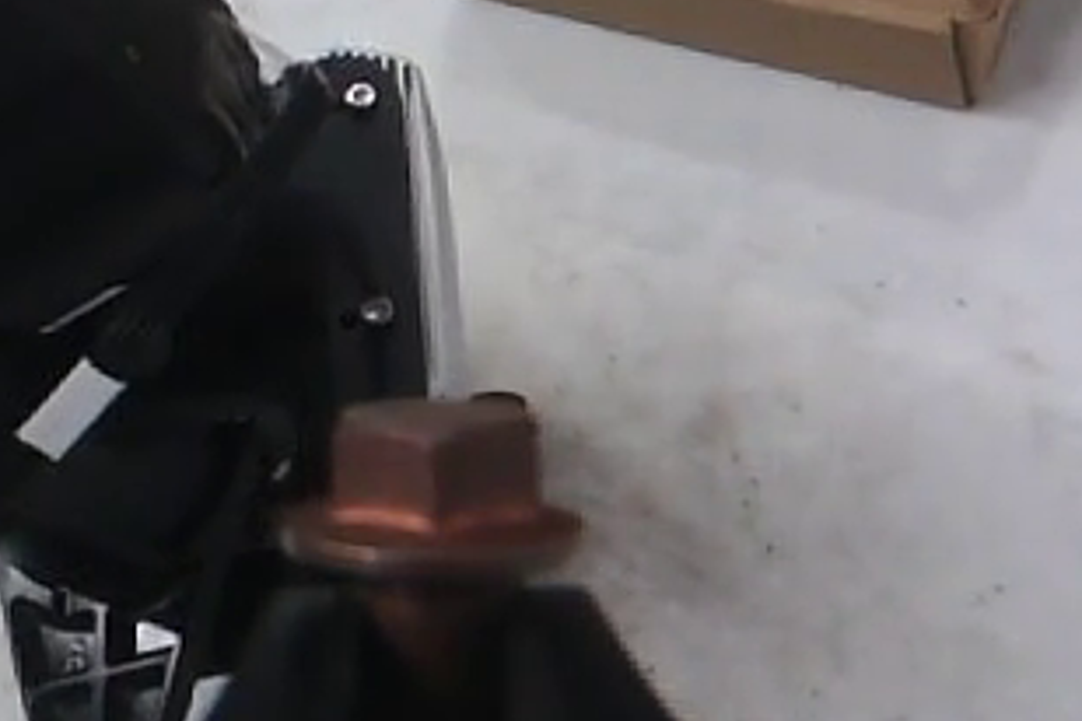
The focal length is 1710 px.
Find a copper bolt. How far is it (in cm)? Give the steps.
Location: (421, 491)
Edges: (427, 400), (427, 579)
Span in pixels = 579 - 400 = 179 px
Real span ≈ 1.2 cm
Depth = focal length × real span / span in pixels = 1710 × 1.2 / 179 = 11.5 cm
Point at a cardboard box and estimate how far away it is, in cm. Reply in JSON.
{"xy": [712, 1], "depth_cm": 42.4}
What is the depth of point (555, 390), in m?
0.426
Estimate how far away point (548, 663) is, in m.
0.102
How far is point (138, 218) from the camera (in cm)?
25.4
